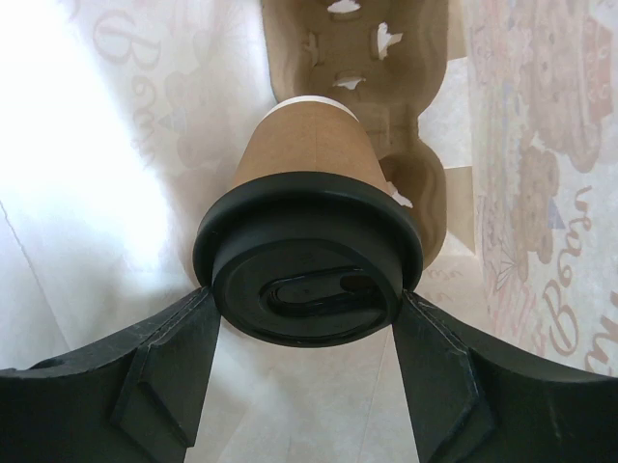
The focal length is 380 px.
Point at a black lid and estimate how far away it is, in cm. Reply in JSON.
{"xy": [307, 256], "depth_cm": 12.6}
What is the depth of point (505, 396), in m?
0.062
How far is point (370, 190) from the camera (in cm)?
12.7
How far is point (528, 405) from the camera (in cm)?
5.5
